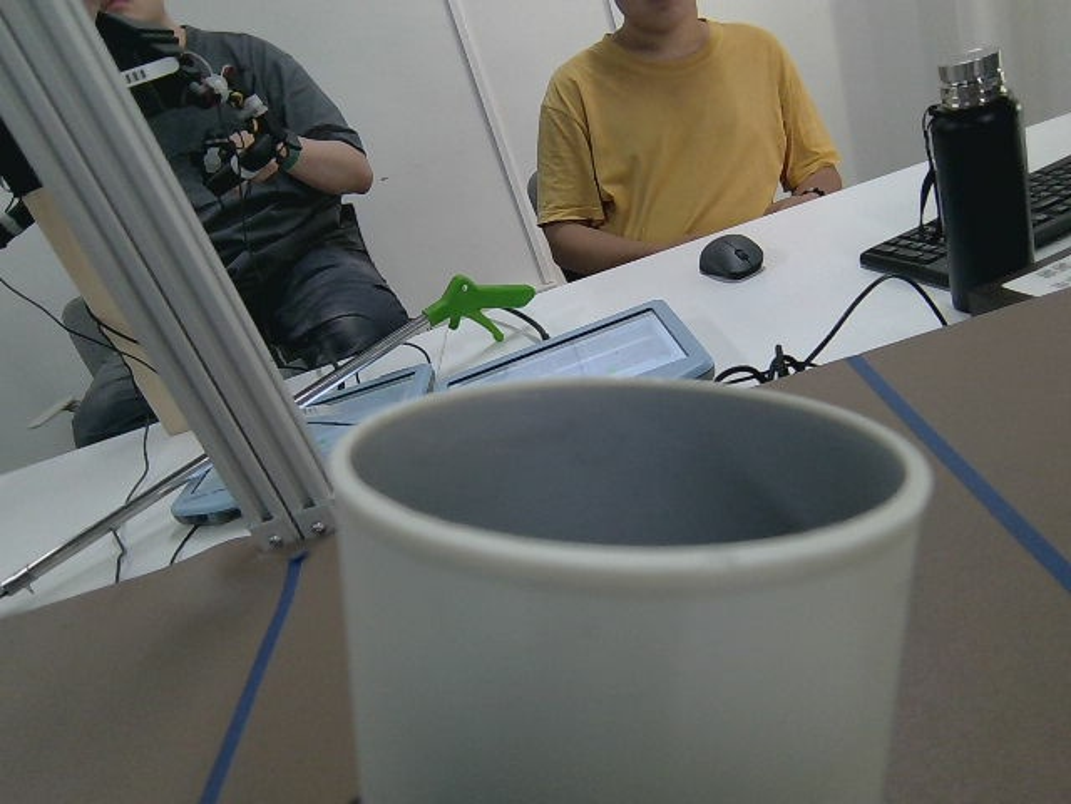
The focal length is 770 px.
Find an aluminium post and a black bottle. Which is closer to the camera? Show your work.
Aluminium post: pixel (153, 285), depth ≈ 46.6 cm
Black bottle: pixel (986, 168), depth ≈ 65.4 cm
Compare the depths: 46.6 < 65.4
Closer: aluminium post
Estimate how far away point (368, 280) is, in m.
1.385
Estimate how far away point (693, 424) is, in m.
0.145
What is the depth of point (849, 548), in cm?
9.2
